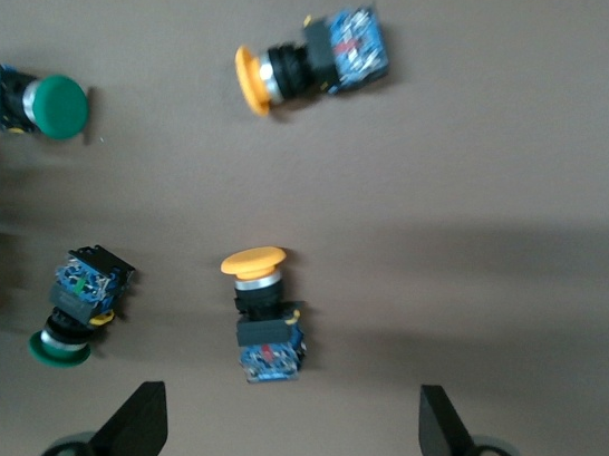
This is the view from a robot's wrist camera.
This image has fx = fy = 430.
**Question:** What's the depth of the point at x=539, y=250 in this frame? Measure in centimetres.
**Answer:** 24.6 cm

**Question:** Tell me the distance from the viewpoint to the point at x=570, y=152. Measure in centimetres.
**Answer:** 23.4 cm

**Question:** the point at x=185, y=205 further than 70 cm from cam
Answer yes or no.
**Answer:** No

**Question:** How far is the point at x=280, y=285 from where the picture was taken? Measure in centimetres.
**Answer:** 26.4 cm

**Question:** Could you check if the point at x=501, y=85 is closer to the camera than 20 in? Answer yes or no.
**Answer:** Yes

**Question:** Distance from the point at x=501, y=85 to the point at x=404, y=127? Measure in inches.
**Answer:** 2.3 in

